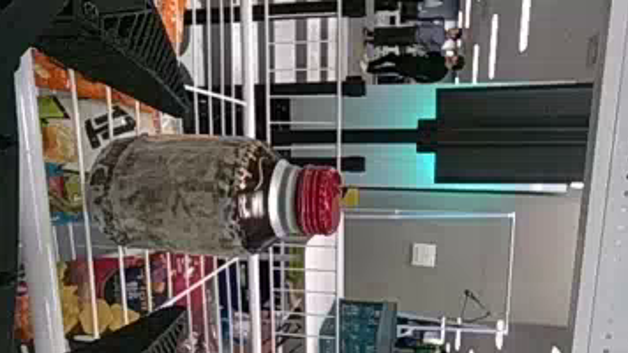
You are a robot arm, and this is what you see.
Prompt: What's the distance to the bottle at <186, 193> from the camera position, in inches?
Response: Around 7.3 in.

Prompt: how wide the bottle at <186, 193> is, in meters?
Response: Something like 0.061 m.

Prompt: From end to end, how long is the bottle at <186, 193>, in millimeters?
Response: It's about 134 mm long.

